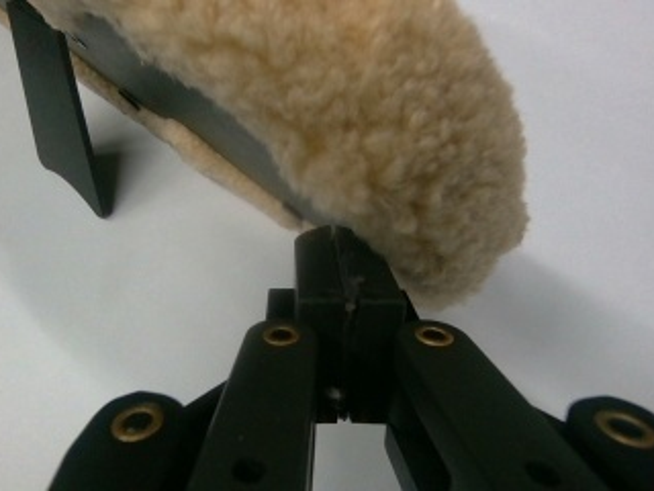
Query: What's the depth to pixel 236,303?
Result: 15.4 centimetres
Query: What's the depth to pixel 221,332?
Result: 14.9 centimetres
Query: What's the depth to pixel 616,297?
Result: 15.2 centimetres
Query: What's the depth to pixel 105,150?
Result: 19.1 centimetres
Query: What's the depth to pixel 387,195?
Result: 7.5 centimetres
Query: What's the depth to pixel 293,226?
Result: 16.7 centimetres
